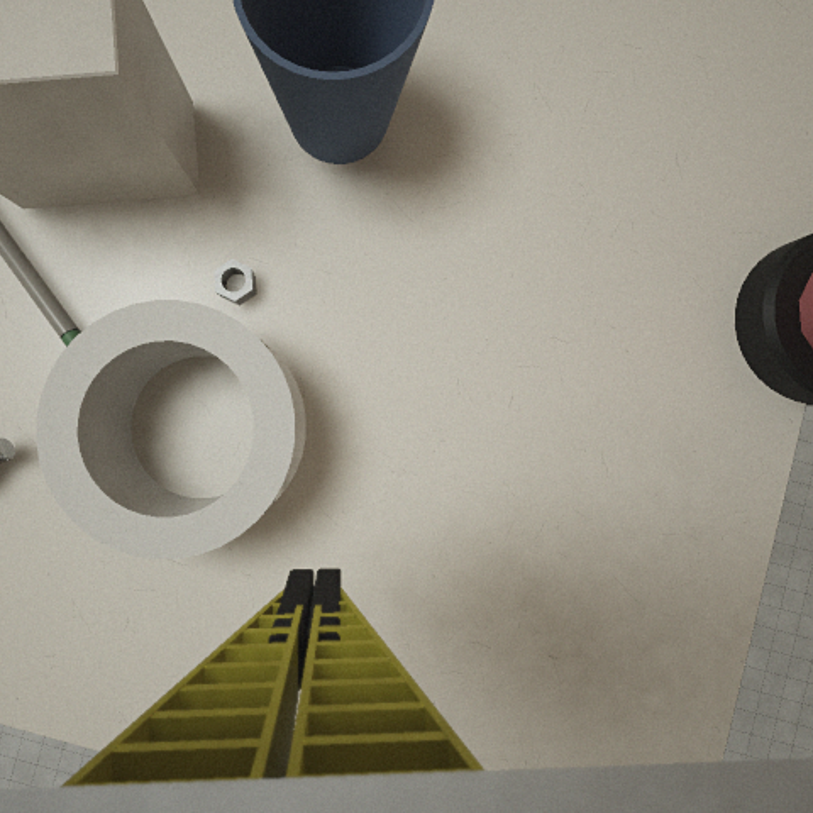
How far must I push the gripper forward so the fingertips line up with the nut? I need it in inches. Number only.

4

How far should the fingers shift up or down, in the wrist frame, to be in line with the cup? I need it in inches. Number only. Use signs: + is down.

-9

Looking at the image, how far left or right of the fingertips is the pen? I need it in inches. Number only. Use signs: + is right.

-6

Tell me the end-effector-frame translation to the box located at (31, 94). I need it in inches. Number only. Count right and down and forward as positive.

[-4, -7, +1]

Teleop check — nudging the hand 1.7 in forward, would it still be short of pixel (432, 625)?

yes

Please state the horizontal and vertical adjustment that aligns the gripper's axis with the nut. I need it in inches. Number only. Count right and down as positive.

[-2, -5]

